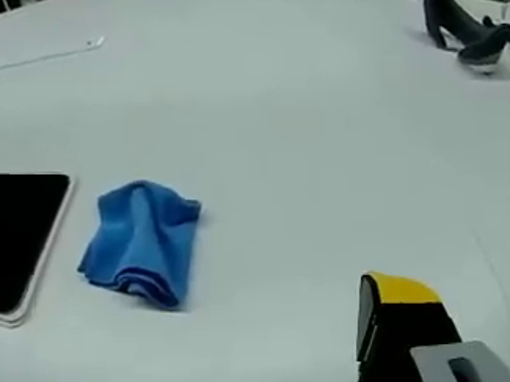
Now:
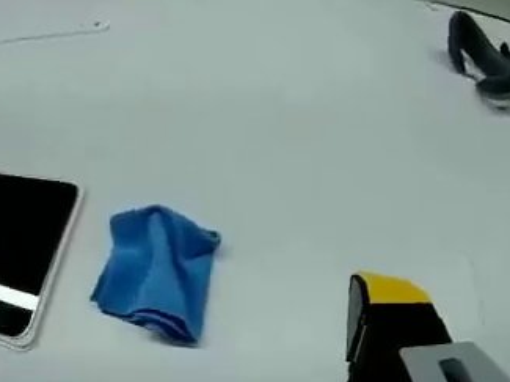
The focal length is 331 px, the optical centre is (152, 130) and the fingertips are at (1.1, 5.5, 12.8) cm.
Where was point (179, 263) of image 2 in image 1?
[160, 230]
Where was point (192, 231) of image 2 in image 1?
[173, 200]
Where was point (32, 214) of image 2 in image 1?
[26, 206]
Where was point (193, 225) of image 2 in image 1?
[175, 195]
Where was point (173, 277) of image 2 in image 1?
[155, 242]
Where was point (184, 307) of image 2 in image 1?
[166, 269]
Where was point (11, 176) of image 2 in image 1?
[8, 175]
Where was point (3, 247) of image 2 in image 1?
out of view
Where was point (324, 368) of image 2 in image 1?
[318, 329]
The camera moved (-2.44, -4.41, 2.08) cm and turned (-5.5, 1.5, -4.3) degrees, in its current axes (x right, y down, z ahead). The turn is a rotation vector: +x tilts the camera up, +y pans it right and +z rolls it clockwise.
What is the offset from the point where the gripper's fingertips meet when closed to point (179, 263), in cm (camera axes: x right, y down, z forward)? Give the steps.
Same point in image 1: (160, 230)
Lens distortion: small
With the camera's turn undone = (160, 230) rotated by (5.5, -1.5, 4.3) degrees = (145, 196)
Disparity in y = 196 - 263 = -67 px
Pixels from centre = 196 - 130 = 66 px
Depth = (focal length · move down - pixels from centre · move ahead) / disparity = (331 · (-4.41) - 66 · 2.08) / (-67) = (-1459.71 - 137.28) / (-67) = -1596.99 / (-67) = 23.8 cm
Right of the camera ≈ 2.1 cm
Down from the camera ≈ 10.3 cm
From the fingertips = (right, down, depth) - fingertips = (2.1, 10.3, 23.8) - (1.1, 5.5, 12.8) = (1.0, 4.8, 11.0) cm
If I closed now, would that point be between the fingertips? no
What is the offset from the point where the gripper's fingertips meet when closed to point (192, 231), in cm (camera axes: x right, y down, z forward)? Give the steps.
Same point in image 1: (173, 200)
Lens distortion: small
With the camera's turn undone = (173, 200) rotated by (5.5, -1.5, 4.3) degrees = (160, 168)
Disparity in y = 168 - 231 = -63 px
Pixels from centre = 168 - 130 = 38 px
Depth = (focal length · move down - pixels from centre · move ahead) / disparity = (331 · (-4.41) - 38 · 2.08) / (-63) = (-1459.71 - 79.04) / (-63) = -1538.75 / (-63) = 24.4 cm
Right of the camera ≈ 3.1 cm
Down from the camera ≈ 7.8 cm
From the fingertips = (right, down, depth) - fingertips = (3.1, 7.8, 24.4) - (1.1, 5.5, 12.8) = (2.0, 2.3, 11.6) cm
If I closed now, would that point be between the fingertips? no
